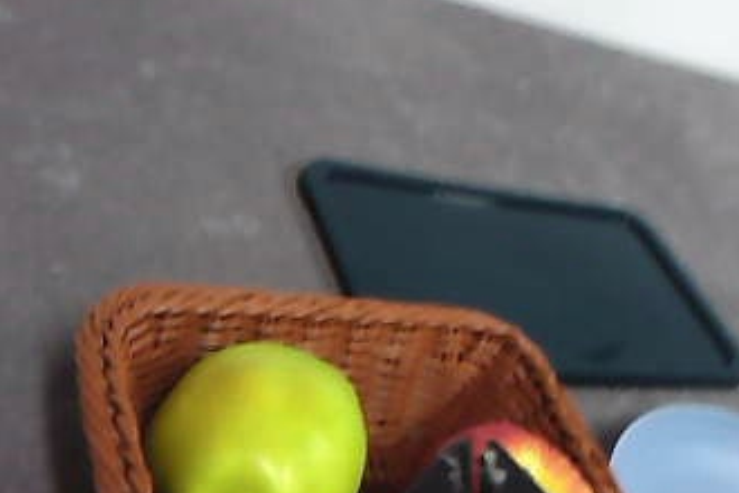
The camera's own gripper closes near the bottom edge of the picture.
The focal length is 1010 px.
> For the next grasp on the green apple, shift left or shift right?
left
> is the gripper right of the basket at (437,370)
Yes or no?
yes
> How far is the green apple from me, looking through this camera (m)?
0.312
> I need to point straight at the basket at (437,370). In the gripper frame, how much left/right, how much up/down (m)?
0.016 left, 0.122 down
